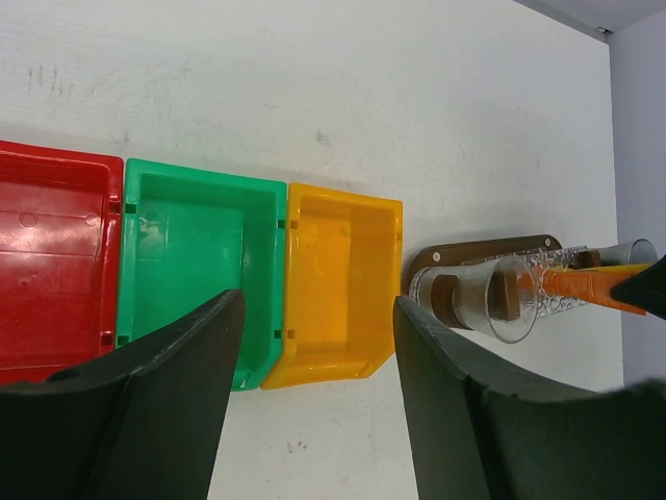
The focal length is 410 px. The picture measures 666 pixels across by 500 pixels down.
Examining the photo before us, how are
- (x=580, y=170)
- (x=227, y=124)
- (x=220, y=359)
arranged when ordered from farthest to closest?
(x=580, y=170) → (x=227, y=124) → (x=220, y=359)

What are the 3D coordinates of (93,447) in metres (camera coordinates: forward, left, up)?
(0.059, 0.035, -0.028)

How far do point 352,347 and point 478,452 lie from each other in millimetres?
379

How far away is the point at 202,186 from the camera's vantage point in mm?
316

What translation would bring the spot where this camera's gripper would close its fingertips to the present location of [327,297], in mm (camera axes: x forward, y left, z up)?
(286, -1, -28)

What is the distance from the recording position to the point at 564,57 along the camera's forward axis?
2.233 feet

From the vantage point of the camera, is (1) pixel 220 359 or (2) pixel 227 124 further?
(2) pixel 227 124

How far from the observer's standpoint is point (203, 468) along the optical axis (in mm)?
108

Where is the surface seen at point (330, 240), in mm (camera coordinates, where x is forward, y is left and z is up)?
(439, 0, 15)

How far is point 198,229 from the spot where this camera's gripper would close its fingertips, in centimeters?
25.5

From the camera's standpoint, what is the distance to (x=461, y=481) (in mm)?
72

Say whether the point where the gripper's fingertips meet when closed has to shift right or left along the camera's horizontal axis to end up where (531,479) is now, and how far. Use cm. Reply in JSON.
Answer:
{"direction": "right", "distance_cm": 3.1}

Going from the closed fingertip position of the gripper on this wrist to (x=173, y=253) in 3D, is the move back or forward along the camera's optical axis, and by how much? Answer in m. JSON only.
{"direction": "forward", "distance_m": 0.212}

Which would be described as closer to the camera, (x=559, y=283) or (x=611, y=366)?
(x=559, y=283)

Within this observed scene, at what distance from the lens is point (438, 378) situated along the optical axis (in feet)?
0.278

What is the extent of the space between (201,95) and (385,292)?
25.4 centimetres

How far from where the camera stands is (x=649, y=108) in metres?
0.728

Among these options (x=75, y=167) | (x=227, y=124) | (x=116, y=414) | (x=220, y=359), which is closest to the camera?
(x=116, y=414)

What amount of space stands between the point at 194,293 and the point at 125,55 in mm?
214

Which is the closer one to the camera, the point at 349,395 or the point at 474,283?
the point at 474,283

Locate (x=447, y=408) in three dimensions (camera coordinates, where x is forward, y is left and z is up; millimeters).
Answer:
(78, -22, -29)

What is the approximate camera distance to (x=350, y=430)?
450 mm

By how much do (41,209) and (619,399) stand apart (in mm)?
374

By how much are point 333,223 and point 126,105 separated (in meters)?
0.222

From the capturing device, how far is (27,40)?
316 mm

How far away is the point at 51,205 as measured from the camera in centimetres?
31.5

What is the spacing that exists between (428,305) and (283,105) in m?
0.257
